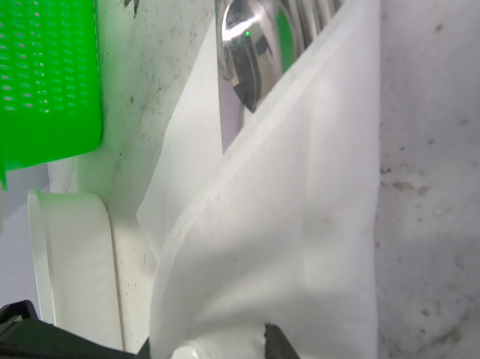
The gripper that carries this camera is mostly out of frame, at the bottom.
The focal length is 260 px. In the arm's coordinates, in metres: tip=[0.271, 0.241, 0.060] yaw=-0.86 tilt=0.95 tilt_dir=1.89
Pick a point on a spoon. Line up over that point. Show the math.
Spoon: pixel (263, 14)
Spot straight below the gripper: (210, 339)
Gap right in the picture ≈ -0.004 m
Gap up in the picture ≈ 0.113 m
Picture right, in the arm's axes = (cos(yaw), sin(yaw)) = (cos(-0.86), sin(-0.86)) = (0.652, -0.758)
Picture up, in the arm's axes = (-sin(yaw), cos(yaw)) = (0.758, 0.652)
Move = gap right × picture right + gap up × picture up = -0.004 × (0.652, -0.758) + 0.113 × (0.758, 0.652) = (0.083, 0.077) m
Target = tip + move = (0.271, 0.241) + (0.083, 0.077) = (0.354, 0.318) m
Distance to move = √(0.083² + 0.077²) = 0.113 m
Lined up before the move (within 0.02 m)? 0.113 ≥ 0.02, so no
